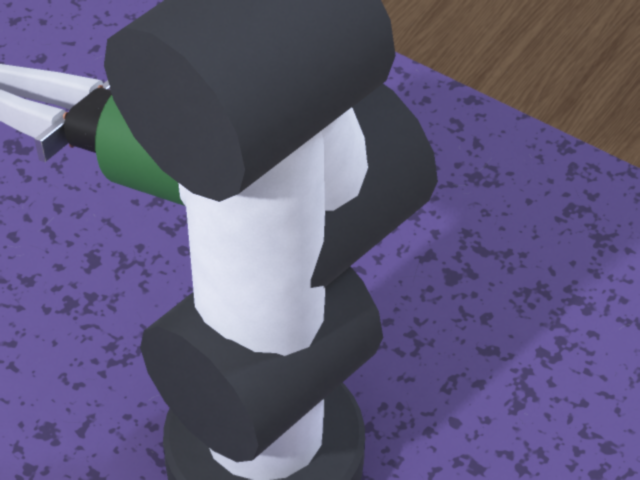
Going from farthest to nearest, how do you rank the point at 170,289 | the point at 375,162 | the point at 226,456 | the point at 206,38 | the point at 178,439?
the point at 170,289, the point at 178,439, the point at 226,456, the point at 375,162, the point at 206,38

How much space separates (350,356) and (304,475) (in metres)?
0.107

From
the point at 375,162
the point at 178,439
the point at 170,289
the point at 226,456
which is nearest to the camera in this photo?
the point at 375,162

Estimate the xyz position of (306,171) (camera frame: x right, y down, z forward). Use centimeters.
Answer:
(-0.7, -3.5, 92.6)

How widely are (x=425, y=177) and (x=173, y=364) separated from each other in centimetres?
18.5

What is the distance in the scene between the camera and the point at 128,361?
48.47 inches

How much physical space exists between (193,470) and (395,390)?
16.2cm

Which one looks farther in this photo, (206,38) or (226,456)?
(226,456)

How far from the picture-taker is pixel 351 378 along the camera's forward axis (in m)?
1.224

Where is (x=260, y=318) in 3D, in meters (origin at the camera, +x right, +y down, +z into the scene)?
(-0.033, 0.044, 1.002)

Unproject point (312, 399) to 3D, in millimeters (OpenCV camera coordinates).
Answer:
(-4, 94, 1058)

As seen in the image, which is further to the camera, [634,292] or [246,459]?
[634,292]

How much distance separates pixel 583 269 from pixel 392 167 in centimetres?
31.3

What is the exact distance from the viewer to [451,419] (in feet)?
3.949

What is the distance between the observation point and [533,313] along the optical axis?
126.2cm

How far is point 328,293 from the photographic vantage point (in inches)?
41.44

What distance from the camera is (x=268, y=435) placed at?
40.88 inches

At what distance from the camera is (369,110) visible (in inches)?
40.15

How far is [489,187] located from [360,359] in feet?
0.974

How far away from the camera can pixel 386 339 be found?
49.04 inches

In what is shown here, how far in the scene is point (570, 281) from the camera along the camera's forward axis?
1.280 metres

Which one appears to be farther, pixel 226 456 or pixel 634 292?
pixel 634 292

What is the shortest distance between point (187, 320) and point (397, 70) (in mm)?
442
